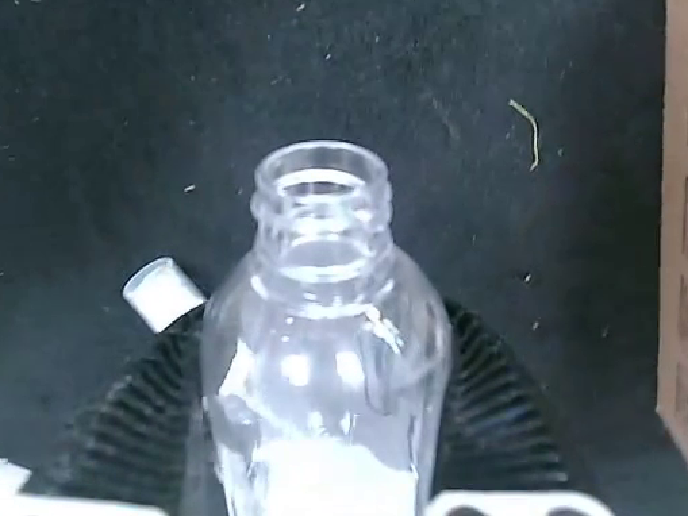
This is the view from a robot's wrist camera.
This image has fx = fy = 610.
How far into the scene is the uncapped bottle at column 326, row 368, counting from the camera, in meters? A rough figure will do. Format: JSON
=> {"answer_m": 0.11}
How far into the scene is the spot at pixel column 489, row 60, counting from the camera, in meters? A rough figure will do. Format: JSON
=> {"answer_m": 0.16}
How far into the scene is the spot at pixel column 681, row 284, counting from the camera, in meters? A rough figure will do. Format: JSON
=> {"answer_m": 0.18}
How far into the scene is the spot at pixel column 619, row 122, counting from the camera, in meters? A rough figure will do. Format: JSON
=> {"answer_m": 0.17}
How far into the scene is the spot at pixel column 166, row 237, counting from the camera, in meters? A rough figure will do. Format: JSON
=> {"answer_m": 0.19}
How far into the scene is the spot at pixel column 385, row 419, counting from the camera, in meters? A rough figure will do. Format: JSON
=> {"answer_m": 0.11}
